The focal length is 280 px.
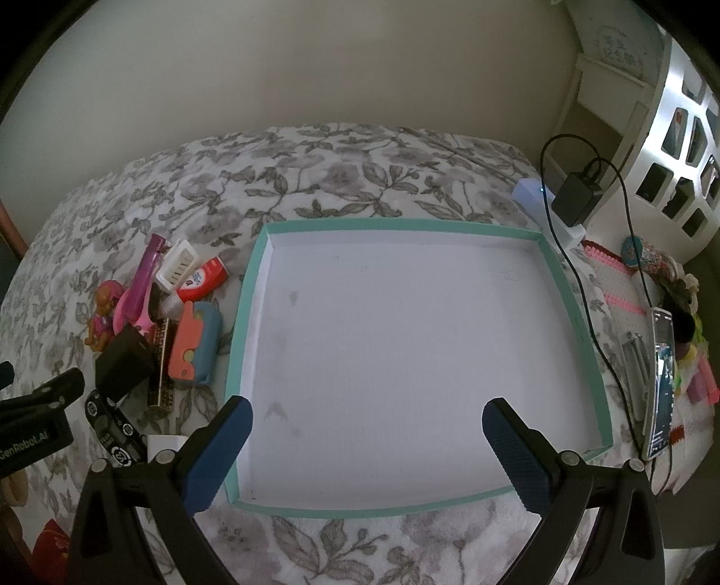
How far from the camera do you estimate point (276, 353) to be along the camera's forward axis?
8.12 inches

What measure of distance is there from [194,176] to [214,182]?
0.06 m

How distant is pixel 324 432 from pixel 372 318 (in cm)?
9.6

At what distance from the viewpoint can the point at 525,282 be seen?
0.819ft

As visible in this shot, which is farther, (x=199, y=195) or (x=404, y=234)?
(x=199, y=195)

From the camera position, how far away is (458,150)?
15.04 inches

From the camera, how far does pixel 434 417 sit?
0.19 m

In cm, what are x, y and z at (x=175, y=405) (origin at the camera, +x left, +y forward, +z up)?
(15.7, 18.1, -7.3)

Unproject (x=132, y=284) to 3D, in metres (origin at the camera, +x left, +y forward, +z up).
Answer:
(0.218, 0.190, 0.031)

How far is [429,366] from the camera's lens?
0.674 ft

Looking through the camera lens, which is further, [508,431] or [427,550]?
[427,550]

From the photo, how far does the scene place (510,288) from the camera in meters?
0.24

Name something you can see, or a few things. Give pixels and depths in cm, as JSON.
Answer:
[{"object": "tray", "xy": [525, 300], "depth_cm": 23.9}]

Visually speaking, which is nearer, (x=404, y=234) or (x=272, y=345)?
(x=272, y=345)

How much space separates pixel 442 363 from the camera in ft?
0.68

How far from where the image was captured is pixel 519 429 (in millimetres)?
75

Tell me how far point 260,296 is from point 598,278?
412mm

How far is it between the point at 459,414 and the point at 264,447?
0.468ft
